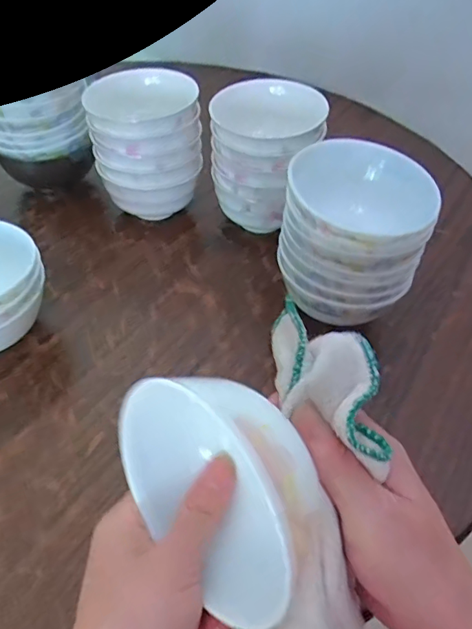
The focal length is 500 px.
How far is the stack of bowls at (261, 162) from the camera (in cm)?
49.3
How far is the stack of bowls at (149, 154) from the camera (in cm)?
49.8
